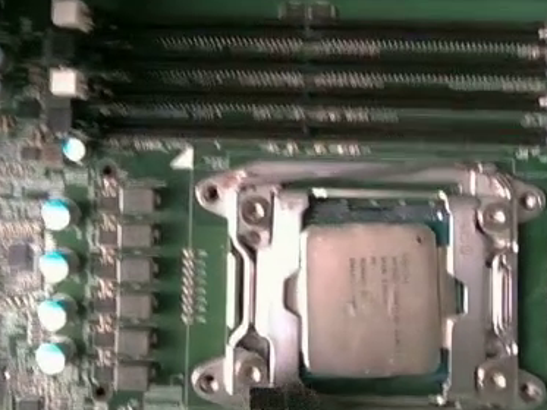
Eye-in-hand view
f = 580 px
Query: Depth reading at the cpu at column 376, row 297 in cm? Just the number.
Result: 16.8
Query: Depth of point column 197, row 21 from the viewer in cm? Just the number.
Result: 17.3
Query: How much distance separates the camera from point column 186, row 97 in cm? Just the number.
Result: 17.3
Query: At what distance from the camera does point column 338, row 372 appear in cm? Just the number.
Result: 16.8
